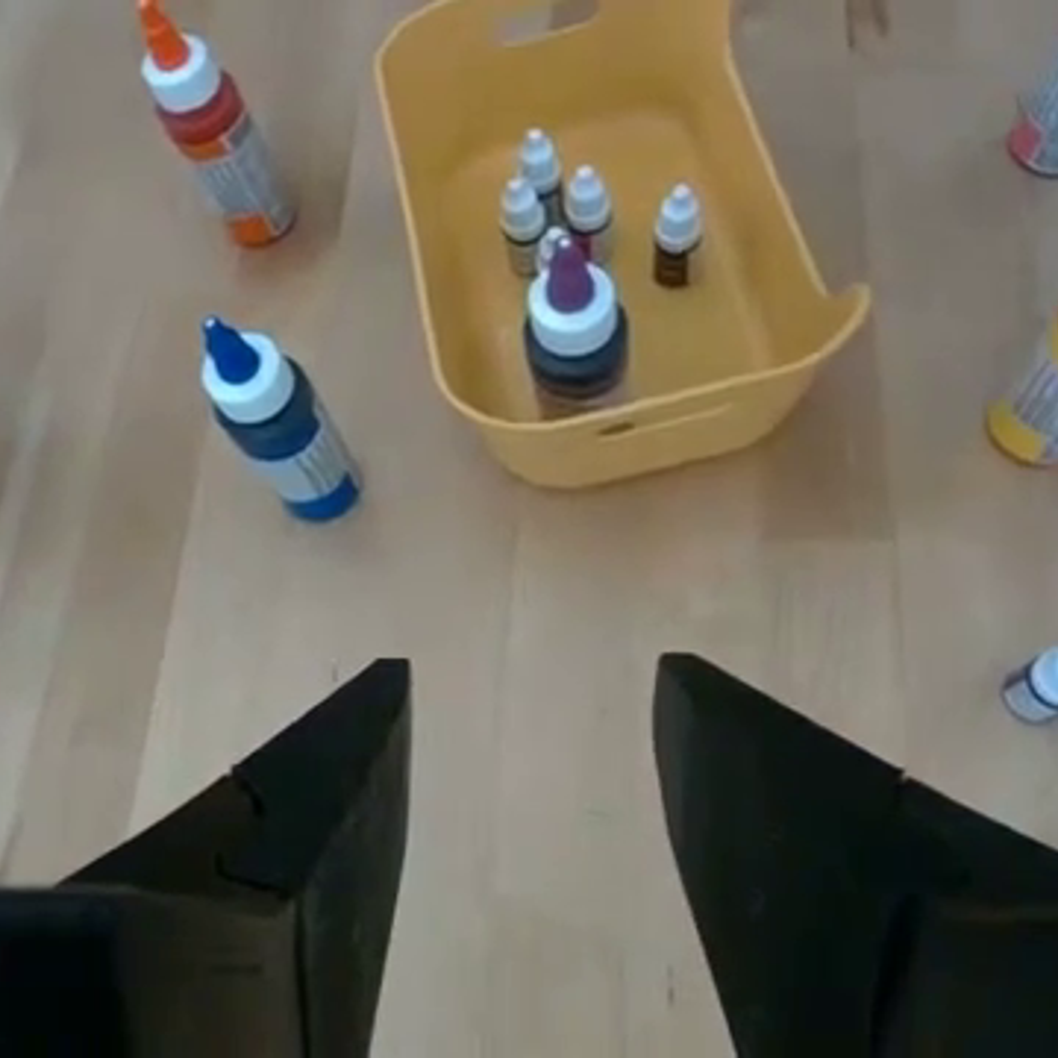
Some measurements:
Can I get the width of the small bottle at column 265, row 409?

1.2 inches

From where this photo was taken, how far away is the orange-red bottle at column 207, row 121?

15.2 inches

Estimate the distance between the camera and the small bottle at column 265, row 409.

12.5 inches

